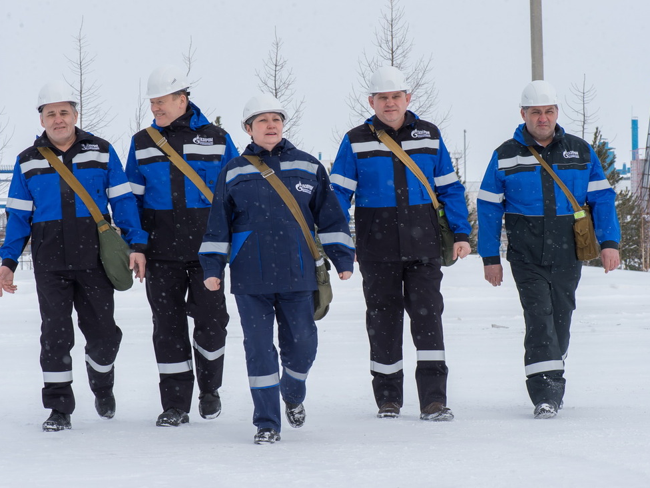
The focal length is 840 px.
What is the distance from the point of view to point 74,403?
5.11 meters

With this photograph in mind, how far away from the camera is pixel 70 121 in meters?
5.25

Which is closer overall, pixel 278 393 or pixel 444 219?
pixel 278 393

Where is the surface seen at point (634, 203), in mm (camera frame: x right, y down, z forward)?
(13228, -1723, 35864)

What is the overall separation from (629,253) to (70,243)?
33.9 metres

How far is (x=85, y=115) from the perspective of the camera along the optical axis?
2631 centimetres

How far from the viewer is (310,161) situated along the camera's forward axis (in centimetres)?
482

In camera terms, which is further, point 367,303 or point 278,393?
point 367,303

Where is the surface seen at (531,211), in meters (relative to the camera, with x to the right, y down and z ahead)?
(1.33, -0.21, 5.40)

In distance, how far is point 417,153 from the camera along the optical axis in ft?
17.7

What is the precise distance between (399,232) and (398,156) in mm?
487

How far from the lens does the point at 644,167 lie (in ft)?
103

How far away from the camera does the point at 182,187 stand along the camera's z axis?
5.25 meters

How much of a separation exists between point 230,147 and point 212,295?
98 cm

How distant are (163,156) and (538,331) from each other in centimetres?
259

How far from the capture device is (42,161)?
5.19 metres

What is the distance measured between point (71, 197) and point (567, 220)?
3.12 m

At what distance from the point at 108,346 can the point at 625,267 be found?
104 feet

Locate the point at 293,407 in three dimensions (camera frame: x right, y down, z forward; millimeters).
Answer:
(-186, 963, 4950)

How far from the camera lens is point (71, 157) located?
5.24 meters
